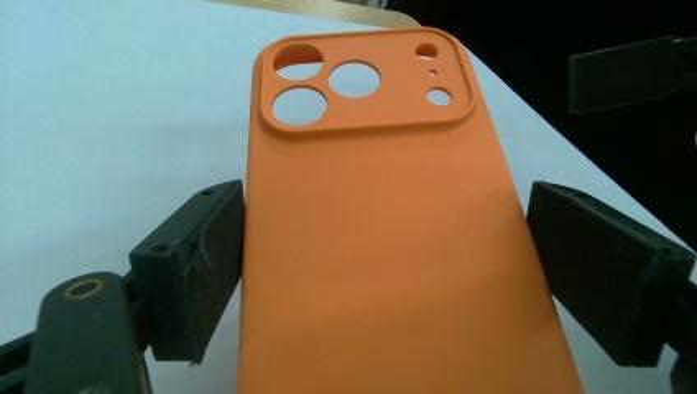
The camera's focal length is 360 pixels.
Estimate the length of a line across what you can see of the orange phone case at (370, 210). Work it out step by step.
True span ~ 6.6 cm
Edges: (247, 210), (521, 210)
Apparent span = 521 - 247 = 274 px
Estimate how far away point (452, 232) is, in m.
0.082
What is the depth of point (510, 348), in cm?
7.1
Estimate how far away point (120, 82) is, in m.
0.211
